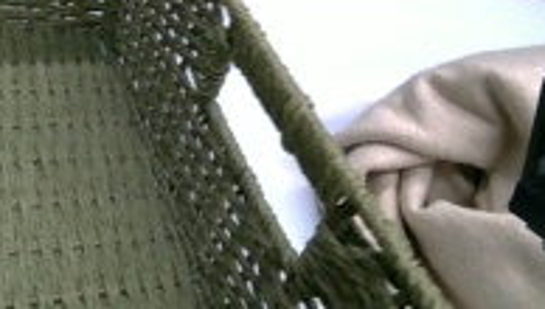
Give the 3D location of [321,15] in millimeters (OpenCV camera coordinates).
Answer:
(38, -111, 488)

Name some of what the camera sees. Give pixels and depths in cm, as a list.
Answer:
- garment (459, 158): 33.6 cm
- basket wall (206, 60): 25.8 cm

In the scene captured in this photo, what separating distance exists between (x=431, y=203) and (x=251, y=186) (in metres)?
0.14

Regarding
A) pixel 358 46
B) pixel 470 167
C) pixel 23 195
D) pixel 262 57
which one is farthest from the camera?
pixel 358 46

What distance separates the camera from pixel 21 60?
331 millimetres

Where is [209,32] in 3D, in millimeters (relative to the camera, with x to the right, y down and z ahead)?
(-26, -51, 250)

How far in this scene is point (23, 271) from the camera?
0.25 meters

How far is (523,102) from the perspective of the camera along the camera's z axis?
313 millimetres

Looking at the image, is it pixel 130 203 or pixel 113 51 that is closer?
pixel 130 203

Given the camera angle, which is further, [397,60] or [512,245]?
[397,60]

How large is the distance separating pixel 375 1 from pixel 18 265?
402 millimetres

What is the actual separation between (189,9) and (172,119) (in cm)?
5.8

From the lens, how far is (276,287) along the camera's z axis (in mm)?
229

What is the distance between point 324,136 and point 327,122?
7.57 inches

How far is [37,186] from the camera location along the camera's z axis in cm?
27.9

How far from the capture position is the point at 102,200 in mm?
289

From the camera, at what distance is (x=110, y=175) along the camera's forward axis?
30.1 cm

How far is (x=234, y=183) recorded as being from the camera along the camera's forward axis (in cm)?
24.9
